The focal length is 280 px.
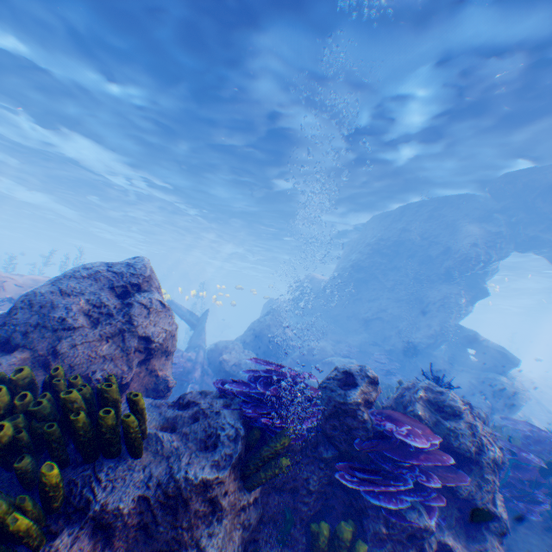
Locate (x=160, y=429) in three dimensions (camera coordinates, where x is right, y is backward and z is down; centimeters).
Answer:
(-126, -303, 169)

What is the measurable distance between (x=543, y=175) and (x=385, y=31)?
1033 cm

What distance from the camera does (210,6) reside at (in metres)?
8.08

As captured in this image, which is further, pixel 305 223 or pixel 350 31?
pixel 305 223

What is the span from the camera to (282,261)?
39625 mm

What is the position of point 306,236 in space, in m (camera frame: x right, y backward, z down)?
(3.01, -27.14, -3.86)

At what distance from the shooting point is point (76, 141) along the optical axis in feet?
54.0

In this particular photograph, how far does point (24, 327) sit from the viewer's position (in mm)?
3582

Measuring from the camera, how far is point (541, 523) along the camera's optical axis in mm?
4820

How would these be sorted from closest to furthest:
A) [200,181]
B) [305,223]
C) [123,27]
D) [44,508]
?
[44,508], [123,27], [200,181], [305,223]

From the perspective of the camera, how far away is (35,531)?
1.95 meters

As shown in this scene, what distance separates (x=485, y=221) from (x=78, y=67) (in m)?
20.4

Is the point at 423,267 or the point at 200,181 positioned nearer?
the point at 423,267

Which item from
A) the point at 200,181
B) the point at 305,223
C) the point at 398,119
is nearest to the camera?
the point at 398,119

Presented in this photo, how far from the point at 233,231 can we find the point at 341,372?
26431 mm

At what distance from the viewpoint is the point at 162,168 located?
59.3ft

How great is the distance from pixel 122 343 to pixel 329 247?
2714 cm

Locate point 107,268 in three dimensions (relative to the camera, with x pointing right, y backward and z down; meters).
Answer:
(-2.85, -4.66, -0.12)

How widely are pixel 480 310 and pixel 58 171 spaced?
69.6 meters

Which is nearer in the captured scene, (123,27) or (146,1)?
(146,1)

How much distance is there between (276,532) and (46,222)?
47904 mm

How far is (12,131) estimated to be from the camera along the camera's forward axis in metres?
16.4

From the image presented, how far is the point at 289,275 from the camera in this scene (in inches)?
1957
